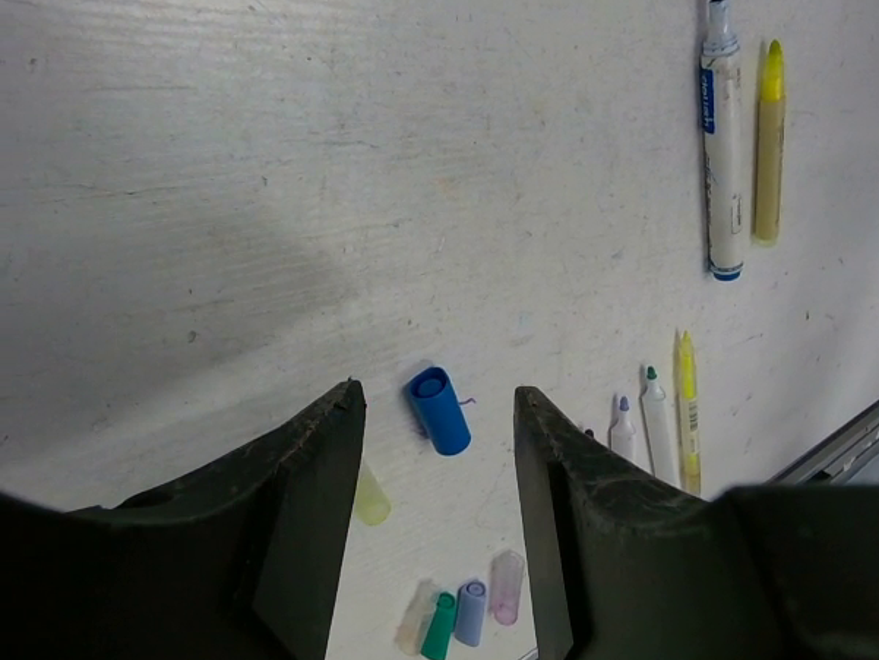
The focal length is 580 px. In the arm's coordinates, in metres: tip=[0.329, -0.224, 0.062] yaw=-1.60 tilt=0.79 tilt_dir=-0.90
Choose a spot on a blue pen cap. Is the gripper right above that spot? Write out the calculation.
Blue pen cap: at (430, 392)
Where the gripper would land: (350, 338)
Offset right in the picture ≈ 0.024 m
Offset up in the picture ≈ -0.023 m
Picture right, in the arm's axes = (cos(yaw), sin(yaw)) = (cos(-1.60), sin(-1.60)) = (-0.029, -1.000)
Picture up, in the arm's axes = (-sin(yaw), cos(yaw)) = (1.000, -0.029)
Move = offset right * picture right + offset up * picture up = 0.024 * (-0.029, -1.000) + (-0.023) * (1.000, -0.029) = (-0.024, -0.023) m
Goal = tip + move = (0.329, -0.224) + (-0.024, -0.023) = (0.305, -0.247) m
Length of the move = sqrt((-0.024)^2 + (-0.023)^2) = 0.033 m
Lined up (within 0.02 m)? 0.033 >= 0.02, so no
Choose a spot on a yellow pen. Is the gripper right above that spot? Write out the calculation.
Yellow pen: at (771, 119)
Where the gripper would land: (350, 338)
Offset right in the picture ≈ 0.219 m
Offset up in the picture ≈ 0.060 m
Picture right, in the arm's axes = (cos(yaw), sin(yaw)) = (cos(-1.60), sin(-1.60)) = (-0.029, -1.000)
Picture up, in the arm's axes = (-sin(yaw), cos(yaw)) = (1.000, -0.029)
Move = offset right * picture right + offset up * picture up = 0.219 * (-0.029, -1.000) + 0.060 * (1.000, -0.029) = (0.054, -0.221) m
Goal = tip + move = (0.329, -0.224) + (0.054, -0.221) = (0.383, -0.445) m
Length of the move = sqrt(0.054^2 + (-0.221)^2) = 0.228 m
Lined up (within 0.02 m)? 0.228 >= 0.02, so no
